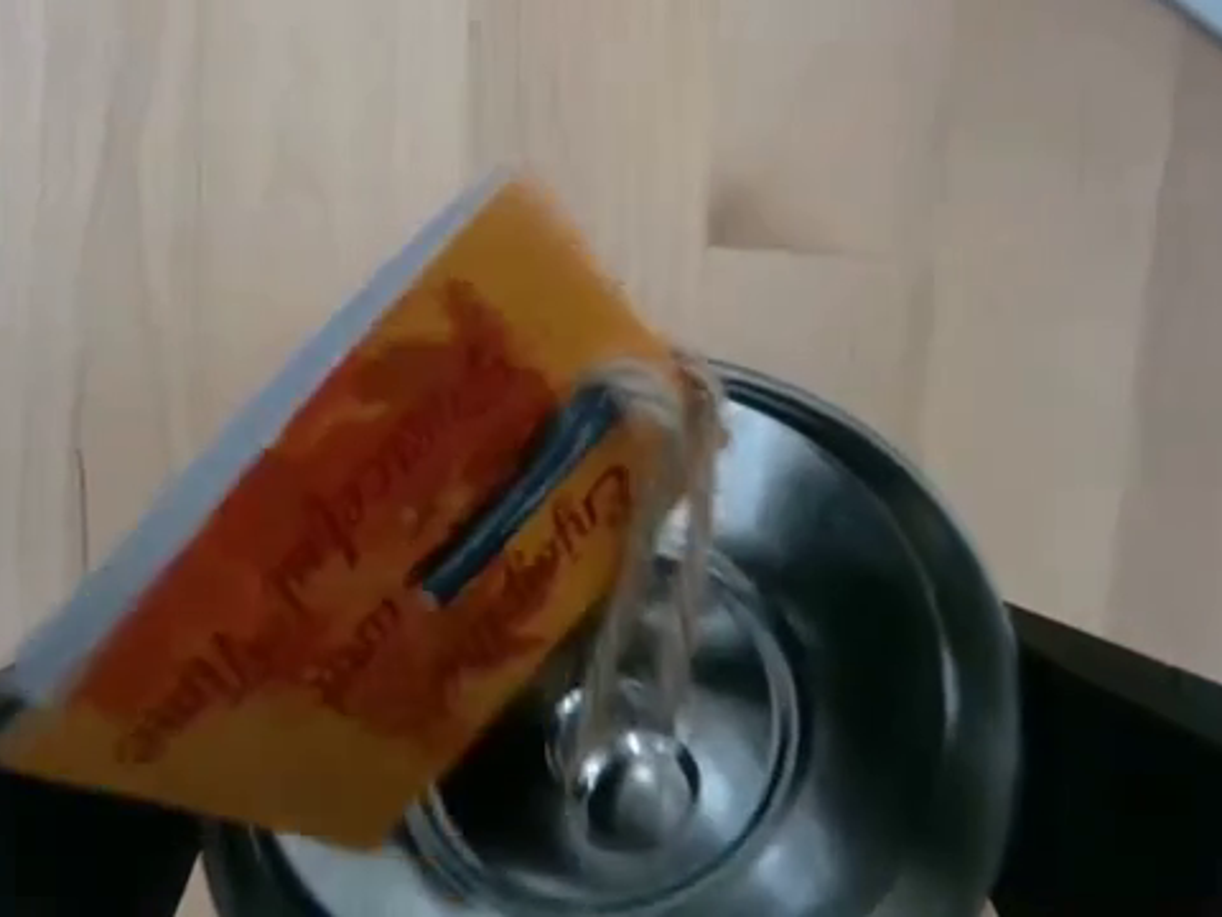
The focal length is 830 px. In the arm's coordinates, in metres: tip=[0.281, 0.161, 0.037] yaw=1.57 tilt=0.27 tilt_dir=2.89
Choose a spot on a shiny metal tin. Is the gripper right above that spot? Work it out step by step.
Shiny metal tin: at (759, 689)
Spot straight below the gripper: (581, 596)
Error right in the picture: about 0.011 m
Error up in the picture: about 0.000 m
Picture right, in the arm's axes = (cos(yaw), sin(yaw)) = (cos(1.57), sin(1.57)) = (0.001, 1.000)
Picture up, in the arm's axes = (-sin(yaw), cos(yaw)) = (-1.000, 0.001)
Move = error right * picture right + error up * picture up = 0.011 * (0.001, 1.000) + 0.000 * (-1.000, 0.001) = (0.000, 0.011) m
Goal = tip + move = (0.281, 0.161) + (0.000, 0.011) = (0.281, 0.172) m
Distance to move = sqrt(0.000^2 + 0.011^2) = 0.011 m
Lined up (within 0.02 m)? 0.011 < 0.02, so yes
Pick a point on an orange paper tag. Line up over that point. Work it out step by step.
Orange paper tag: at (367, 574)
Spot straight below the gripper: (581, 596)
Error right in the picture: about -0.023 m
Error up in the picture: about 0.015 m
Picture right, in the arm's axes = (cos(yaw), sin(yaw)) = (cos(1.57), sin(1.57)) = (0.001, 1.000)
Picture up, in the arm's axes = (-sin(yaw), cos(yaw)) = (-1.000, 0.001)
Move = error right * picture right + error up * picture up = -0.023 * (0.001, 1.000) + 0.015 * (-1.000, 0.001) = (-0.015, -0.023) m
Goal = tip + move = (0.281, 0.161) + (-0.015, -0.023) = (0.266, 0.138) m
Distance to move = sqrt((-0.015)^2 + (-0.023)^2) = 0.027 m
Lined up before moving (within 0.02 m)? 0.027 >= 0.02, so no
